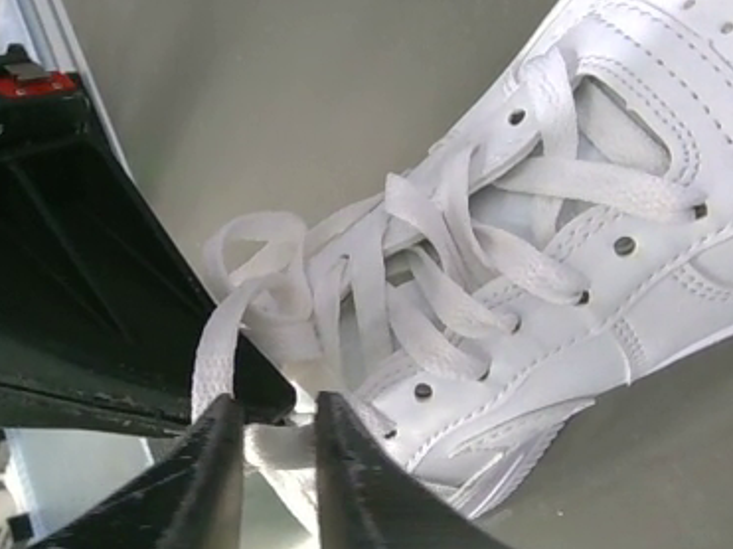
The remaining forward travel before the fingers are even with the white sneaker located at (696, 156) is 3 cm.
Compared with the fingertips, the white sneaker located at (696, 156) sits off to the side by 7 cm right.
